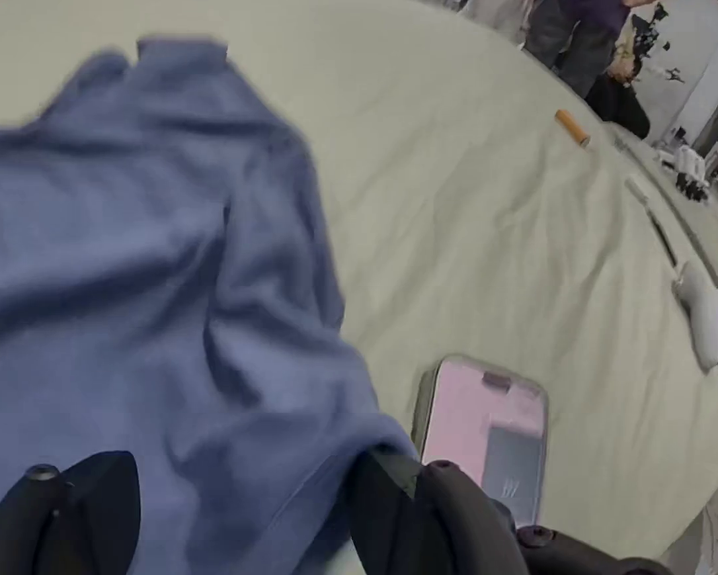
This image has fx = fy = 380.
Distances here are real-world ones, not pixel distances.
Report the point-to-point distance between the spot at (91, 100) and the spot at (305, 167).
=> Best guess: 0.171 metres.
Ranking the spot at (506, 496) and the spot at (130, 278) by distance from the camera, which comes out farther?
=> I think the spot at (506, 496).
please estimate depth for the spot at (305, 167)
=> Its depth is about 0.234 metres.
